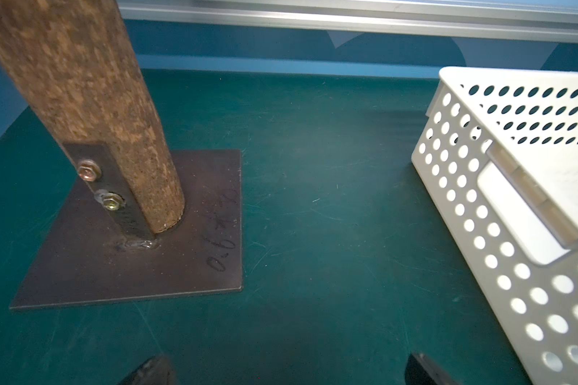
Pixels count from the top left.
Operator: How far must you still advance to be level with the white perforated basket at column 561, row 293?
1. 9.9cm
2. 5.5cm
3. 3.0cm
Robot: 3
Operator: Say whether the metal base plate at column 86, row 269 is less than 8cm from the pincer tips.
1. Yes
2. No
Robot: 2
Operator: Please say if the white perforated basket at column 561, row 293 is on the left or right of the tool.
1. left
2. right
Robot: 2
